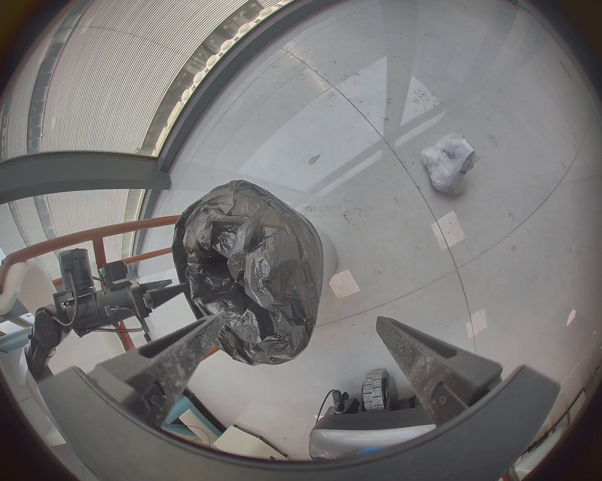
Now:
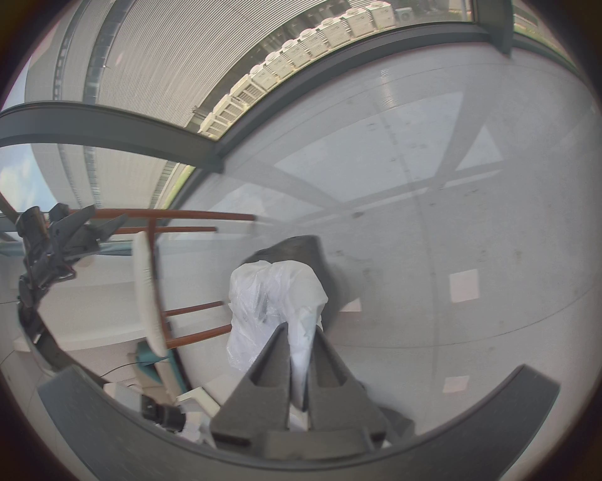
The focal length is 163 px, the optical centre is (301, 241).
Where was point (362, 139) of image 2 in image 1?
[295, 92]
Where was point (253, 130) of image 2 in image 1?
[191, 132]
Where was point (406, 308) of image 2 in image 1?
[408, 237]
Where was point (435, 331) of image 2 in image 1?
[451, 249]
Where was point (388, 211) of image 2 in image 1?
[345, 142]
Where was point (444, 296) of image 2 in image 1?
[442, 206]
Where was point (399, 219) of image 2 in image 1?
[359, 146]
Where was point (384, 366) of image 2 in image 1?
[413, 317]
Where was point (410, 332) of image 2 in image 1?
[425, 263]
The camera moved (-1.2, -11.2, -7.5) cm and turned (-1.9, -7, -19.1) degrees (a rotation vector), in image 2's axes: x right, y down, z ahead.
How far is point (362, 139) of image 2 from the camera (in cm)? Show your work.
Match in image 1: (295, 92)
Lens distortion: too large to triangulate
Estimated depth ~ 41.4 cm
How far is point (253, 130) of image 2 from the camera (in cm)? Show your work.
Match in image 1: (191, 132)
Lens distortion: too large to triangulate
Estimated depth ~ 67.9 cm
